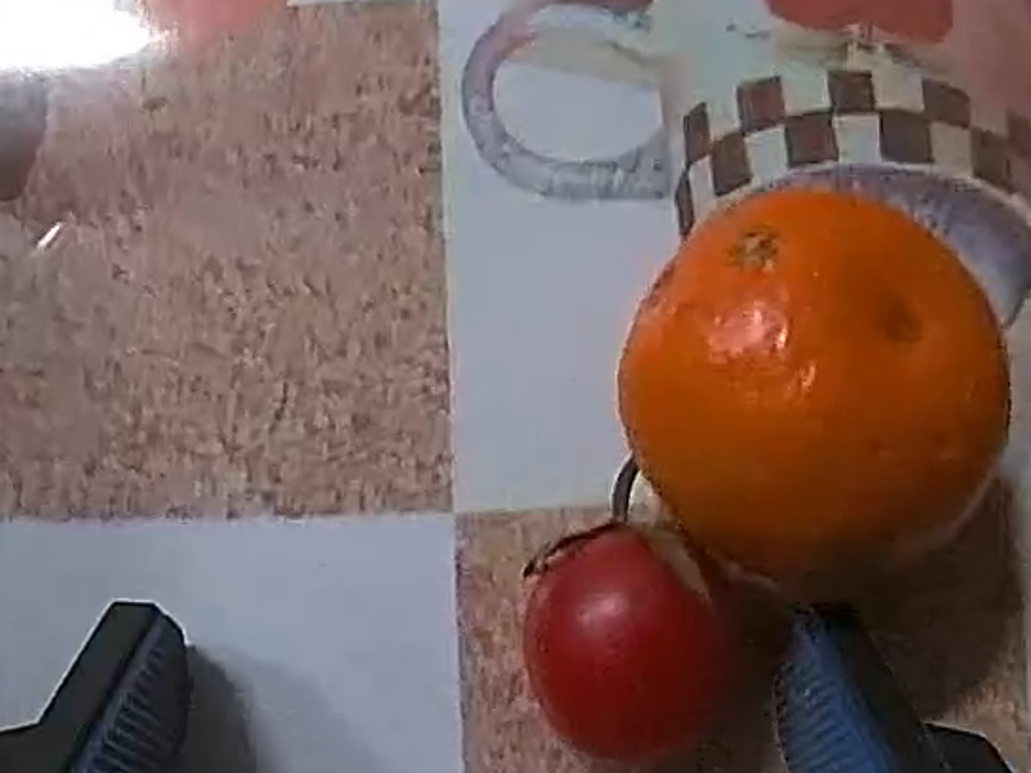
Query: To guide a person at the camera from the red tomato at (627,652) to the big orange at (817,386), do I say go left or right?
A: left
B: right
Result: B: right
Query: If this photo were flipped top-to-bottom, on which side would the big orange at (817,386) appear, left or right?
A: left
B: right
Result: B: right
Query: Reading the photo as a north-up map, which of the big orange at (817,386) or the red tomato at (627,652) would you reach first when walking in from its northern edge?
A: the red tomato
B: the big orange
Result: B: the big orange
